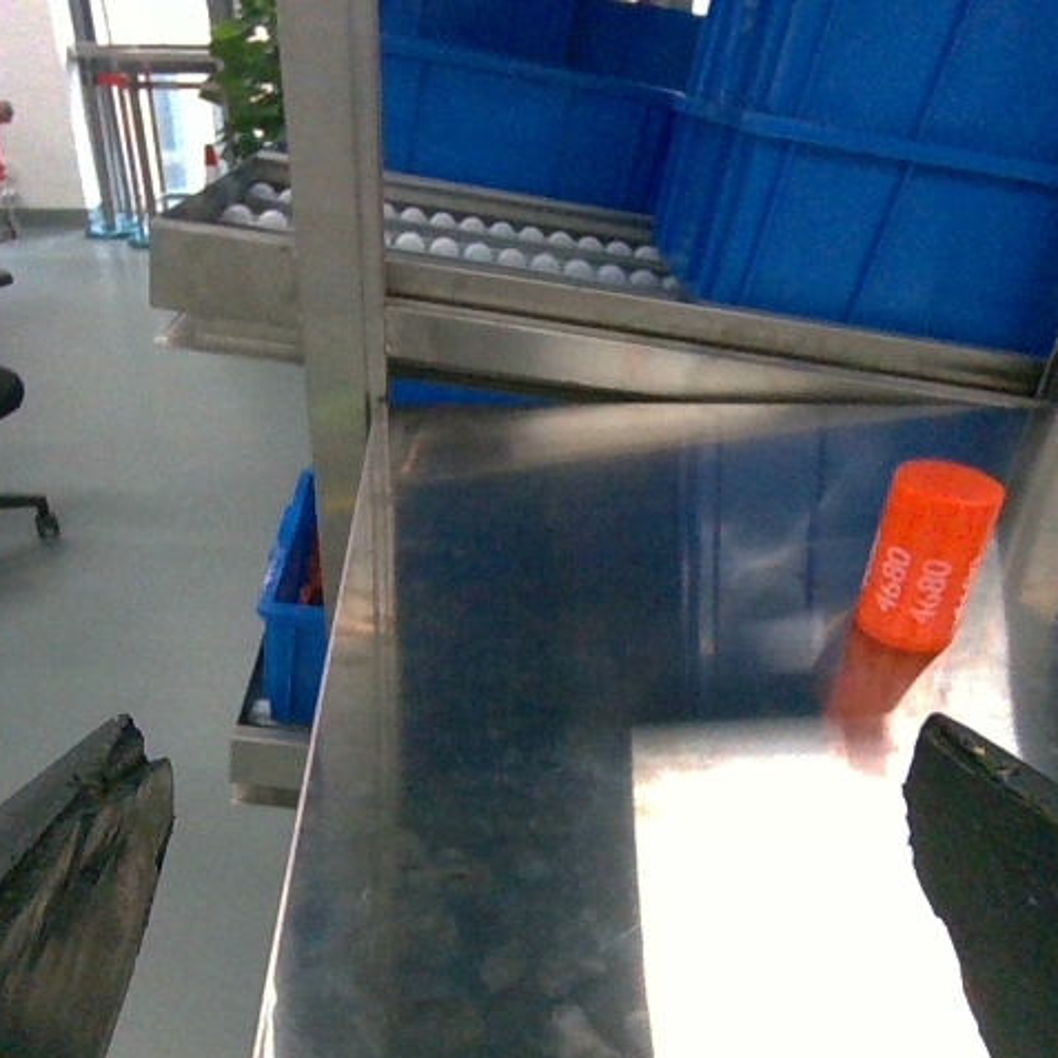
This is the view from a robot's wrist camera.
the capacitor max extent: 93 mm
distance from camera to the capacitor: 408 mm
